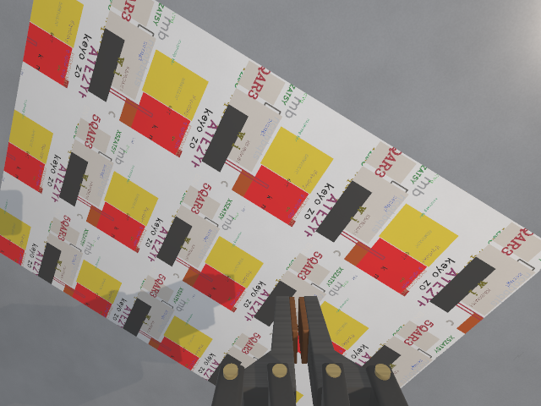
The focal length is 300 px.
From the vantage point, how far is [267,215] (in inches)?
6.77

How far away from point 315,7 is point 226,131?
0.233 ft

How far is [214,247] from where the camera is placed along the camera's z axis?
0.186 meters

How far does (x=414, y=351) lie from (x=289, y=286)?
0.085 metres

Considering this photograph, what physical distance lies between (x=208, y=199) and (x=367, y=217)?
9.0cm

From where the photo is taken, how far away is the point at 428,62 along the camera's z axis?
0.132 meters

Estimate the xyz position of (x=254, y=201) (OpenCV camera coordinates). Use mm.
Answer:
(-9, -1, 171)

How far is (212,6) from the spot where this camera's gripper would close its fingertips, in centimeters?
14.7

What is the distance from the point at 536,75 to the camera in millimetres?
126

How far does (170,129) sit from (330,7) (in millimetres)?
100

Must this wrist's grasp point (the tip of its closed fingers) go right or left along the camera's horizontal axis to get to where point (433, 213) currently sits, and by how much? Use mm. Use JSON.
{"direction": "right", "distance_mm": 72}

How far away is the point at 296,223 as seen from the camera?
0.558 feet

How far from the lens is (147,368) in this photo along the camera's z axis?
23.6cm

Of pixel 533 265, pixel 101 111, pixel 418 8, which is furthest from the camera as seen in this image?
pixel 101 111

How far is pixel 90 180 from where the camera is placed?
18.9 centimetres

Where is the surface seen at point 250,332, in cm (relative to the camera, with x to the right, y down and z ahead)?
(-1.3, 8.8, 20.3)

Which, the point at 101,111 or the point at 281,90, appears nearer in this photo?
the point at 281,90

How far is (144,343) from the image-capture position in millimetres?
228

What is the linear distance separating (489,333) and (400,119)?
0.431 feet

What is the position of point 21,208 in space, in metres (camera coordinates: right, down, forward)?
(-0.173, 0.004, 0.208)

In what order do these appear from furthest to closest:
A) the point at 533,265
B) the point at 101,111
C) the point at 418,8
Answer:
the point at 101,111 > the point at 533,265 > the point at 418,8

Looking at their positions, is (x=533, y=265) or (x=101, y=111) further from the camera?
(x=101, y=111)

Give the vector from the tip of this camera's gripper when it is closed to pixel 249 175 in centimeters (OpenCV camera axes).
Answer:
(-2.3, -6.3, 3.3)

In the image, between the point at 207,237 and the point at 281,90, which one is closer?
the point at 281,90

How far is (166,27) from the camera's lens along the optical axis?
0.491 ft

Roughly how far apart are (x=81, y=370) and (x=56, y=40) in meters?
0.251
